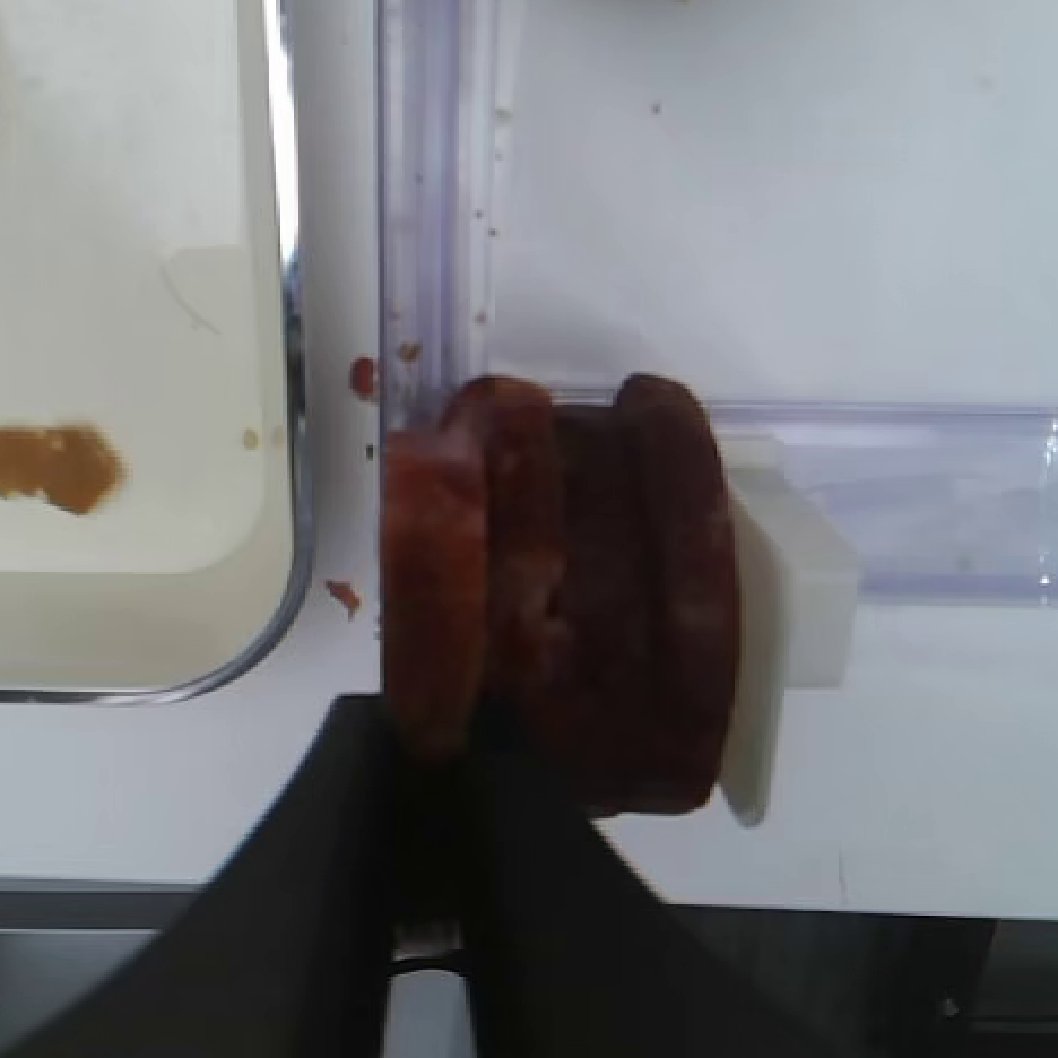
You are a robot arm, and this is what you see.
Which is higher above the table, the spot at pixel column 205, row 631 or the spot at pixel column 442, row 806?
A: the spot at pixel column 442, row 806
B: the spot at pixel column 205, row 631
A: the spot at pixel column 442, row 806

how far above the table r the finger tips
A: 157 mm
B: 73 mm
B: 73 mm

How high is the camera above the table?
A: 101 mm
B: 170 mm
B: 170 mm

